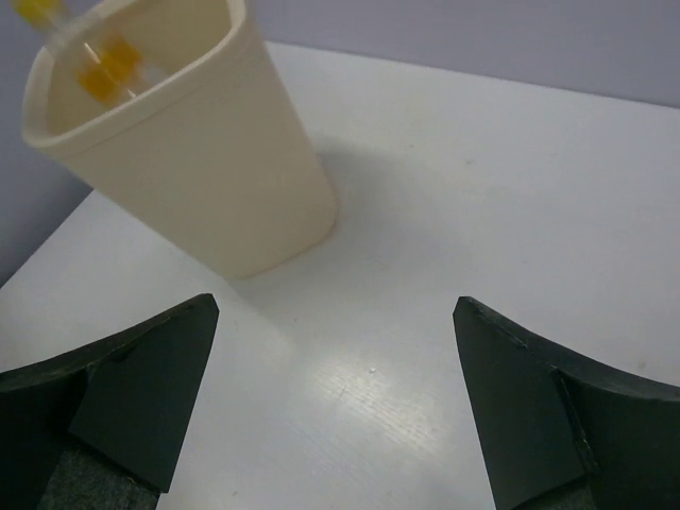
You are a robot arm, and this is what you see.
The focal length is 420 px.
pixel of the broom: broom not found
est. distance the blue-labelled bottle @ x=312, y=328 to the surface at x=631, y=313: not in this picture
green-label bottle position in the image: not in frame
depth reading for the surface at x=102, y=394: 3in
